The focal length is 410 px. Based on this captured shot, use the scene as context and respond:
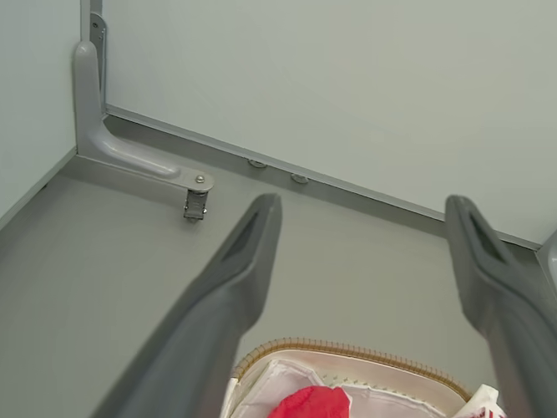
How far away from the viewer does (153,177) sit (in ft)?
2.36

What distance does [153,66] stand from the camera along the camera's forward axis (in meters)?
0.74

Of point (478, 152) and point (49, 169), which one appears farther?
point (478, 152)

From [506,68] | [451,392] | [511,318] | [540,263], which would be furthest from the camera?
[540,263]

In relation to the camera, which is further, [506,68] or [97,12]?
[97,12]

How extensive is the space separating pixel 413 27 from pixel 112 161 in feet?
1.75

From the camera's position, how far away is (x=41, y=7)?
1.658 feet

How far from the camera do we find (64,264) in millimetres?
643

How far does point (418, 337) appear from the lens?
0.68 metres

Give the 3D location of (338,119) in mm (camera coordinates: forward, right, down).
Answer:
(732, 113, -168)

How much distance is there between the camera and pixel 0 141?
1.698ft

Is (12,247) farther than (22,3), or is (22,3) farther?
(12,247)

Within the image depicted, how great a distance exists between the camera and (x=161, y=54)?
2.387ft

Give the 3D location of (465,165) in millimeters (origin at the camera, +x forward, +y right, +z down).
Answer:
(738, 368, -89)

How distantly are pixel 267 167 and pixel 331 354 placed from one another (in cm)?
54.7

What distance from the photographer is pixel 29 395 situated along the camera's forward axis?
0.50 metres

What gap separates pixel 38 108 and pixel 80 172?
22.6cm

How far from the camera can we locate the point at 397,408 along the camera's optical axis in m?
0.49

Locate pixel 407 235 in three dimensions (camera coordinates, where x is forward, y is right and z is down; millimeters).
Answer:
(873, 294, 57)

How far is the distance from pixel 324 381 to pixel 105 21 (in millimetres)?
661

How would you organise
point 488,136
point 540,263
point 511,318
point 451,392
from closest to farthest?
point 511,318 → point 451,392 → point 488,136 → point 540,263

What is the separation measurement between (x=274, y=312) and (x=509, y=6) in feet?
1.99

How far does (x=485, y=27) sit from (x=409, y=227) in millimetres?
456
